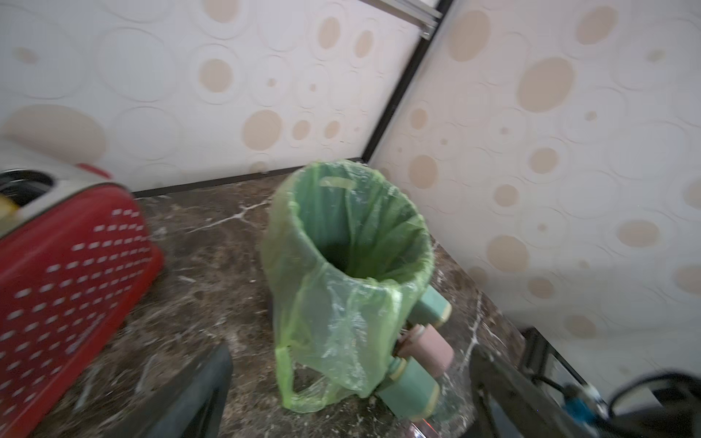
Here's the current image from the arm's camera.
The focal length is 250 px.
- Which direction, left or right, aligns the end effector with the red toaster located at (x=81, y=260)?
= left
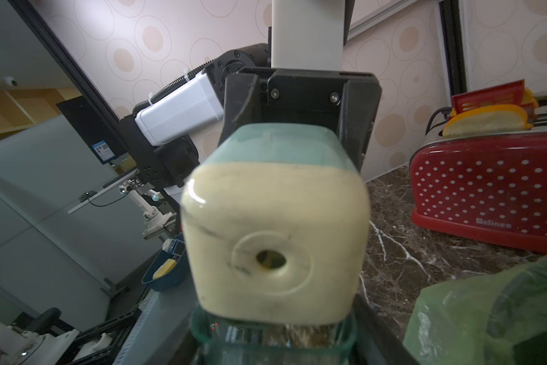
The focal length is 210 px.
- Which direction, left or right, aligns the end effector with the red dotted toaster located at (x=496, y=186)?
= right
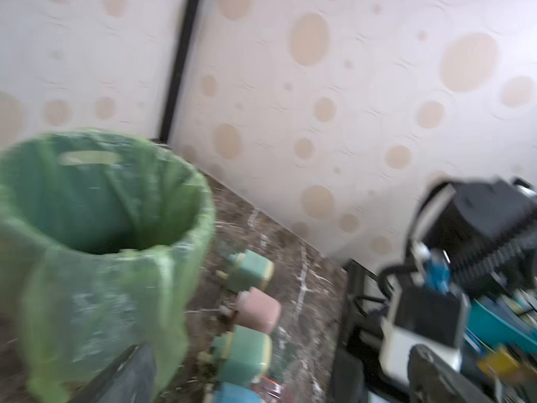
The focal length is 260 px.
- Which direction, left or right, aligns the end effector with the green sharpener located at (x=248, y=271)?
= left
